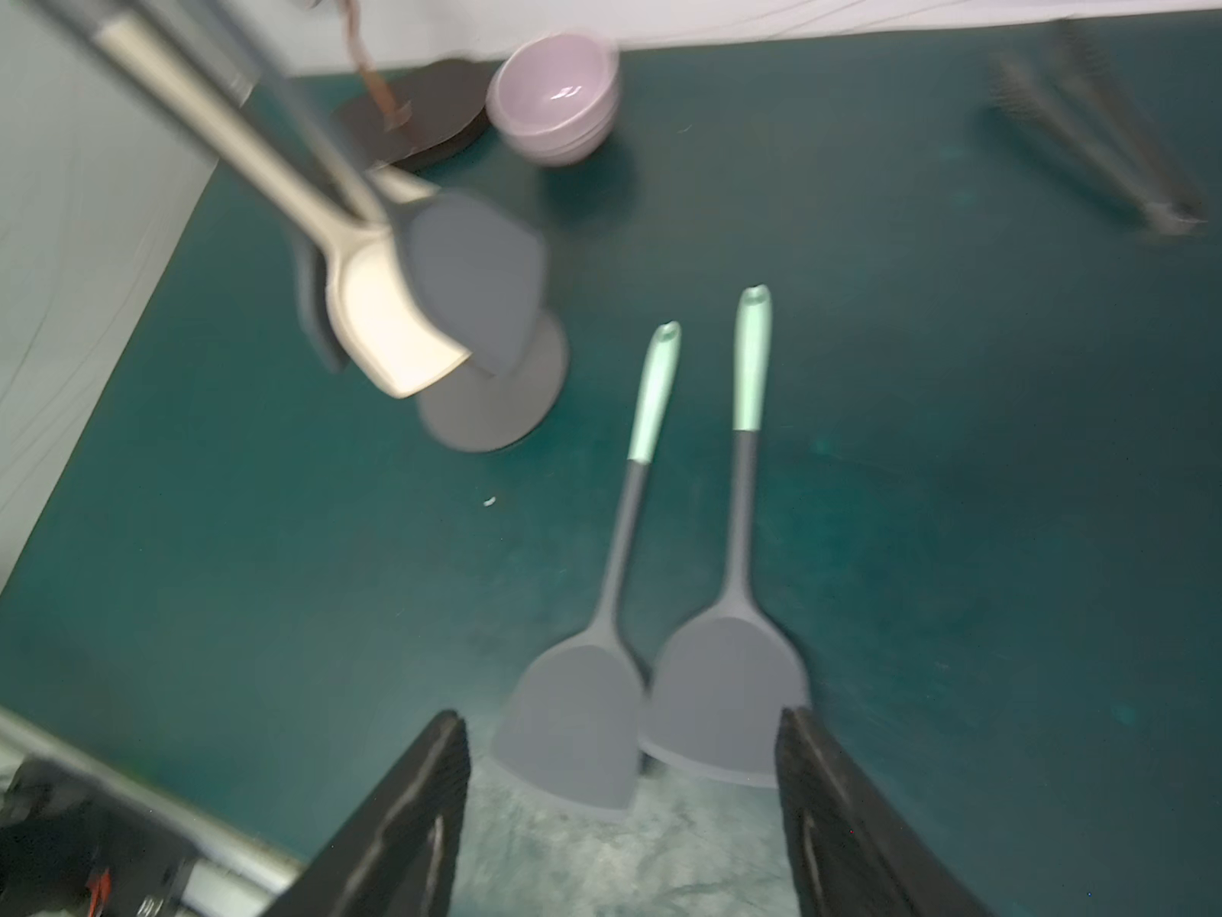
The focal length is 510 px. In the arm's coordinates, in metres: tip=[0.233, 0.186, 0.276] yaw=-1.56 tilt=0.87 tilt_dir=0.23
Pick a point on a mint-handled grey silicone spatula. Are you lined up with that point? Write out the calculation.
Mint-handled grey silicone spatula: pixel (727, 673)
Where the gripper would land if it went straight down: (713, 689)
Offset right in the picture ≈ 0.008 m
Offset up in the picture ≈ 0.009 m
Picture right, in the arm's axes = (cos(yaw), sin(yaw)) = (cos(-1.56), sin(-1.56)) = (0.011, -1.000)
Picture up, in the arm's axes = (-sin(yaw), cos(yaw)) = (1.000, 0.011)
Move = offset right × picture right + offset up × picture up = 0.008 × (0.011, -1.000) + 0.009 × (1.000, 0.011) = (0.009, -0.008) m
New position = tip + move = (0.233, 0.186) + (0.009, -0.008) = (0.242, 0.178) m
Distance to move = √(0.009² + (-0.008)²) = 0.012 m
Lined up (within 0.02 m)? 0.012 < 0.02, so yes
